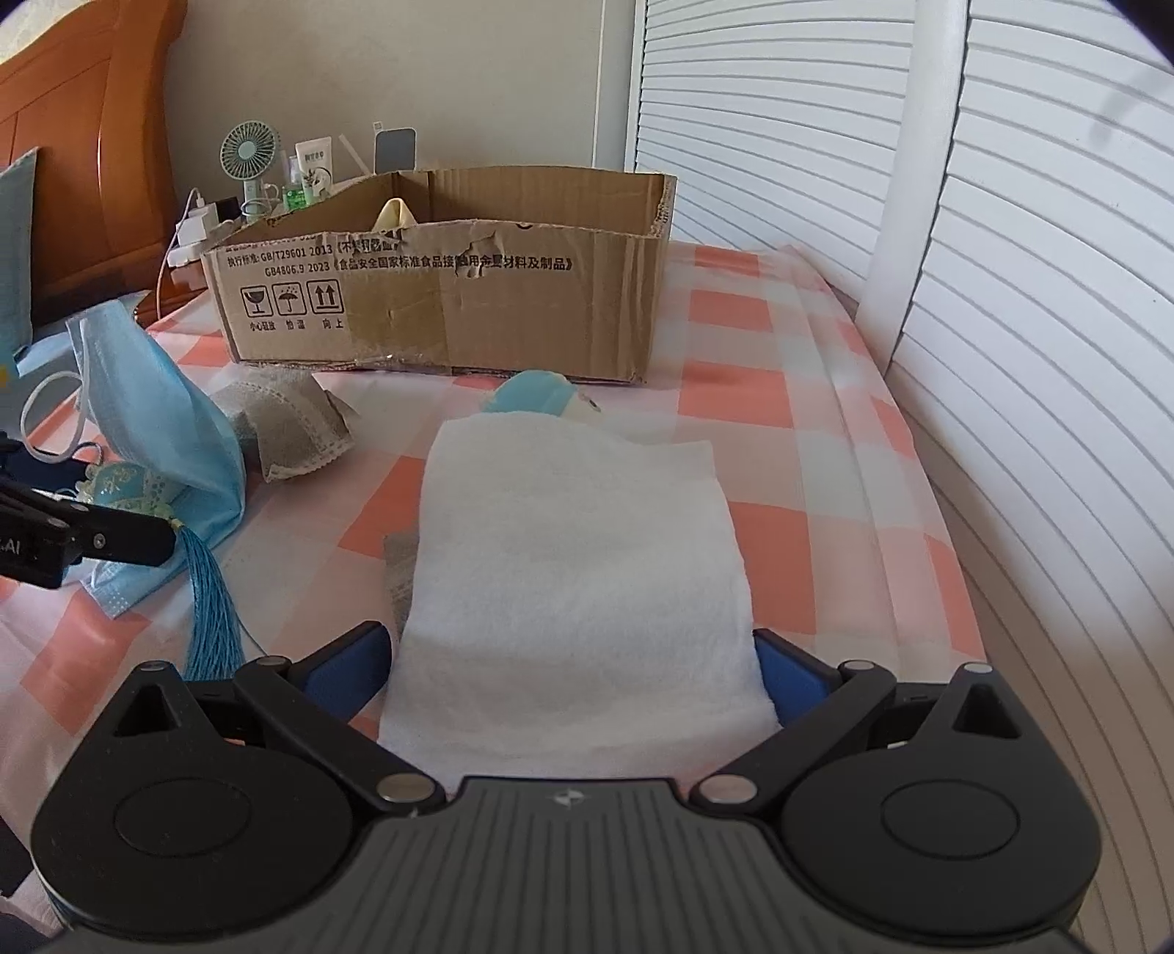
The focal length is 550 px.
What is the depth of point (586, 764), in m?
0.109
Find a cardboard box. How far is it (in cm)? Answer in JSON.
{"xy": [523, 266], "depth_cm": 22.4}
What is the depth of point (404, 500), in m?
0.205
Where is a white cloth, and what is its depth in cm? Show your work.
Location: (577, 634)
Edges: (412, 602), (749, 595)
Apparent span = √((749 - 412)² + (602 - 595)²) = 337 px
Real span ≈ 8.3 cm
Depth = focal length · real span / apparent span = 550 · 8.3 / 337 = 13.5 cm
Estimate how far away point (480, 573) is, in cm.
13.0
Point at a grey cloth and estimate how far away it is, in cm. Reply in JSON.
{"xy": [291, 428], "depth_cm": 20.1}
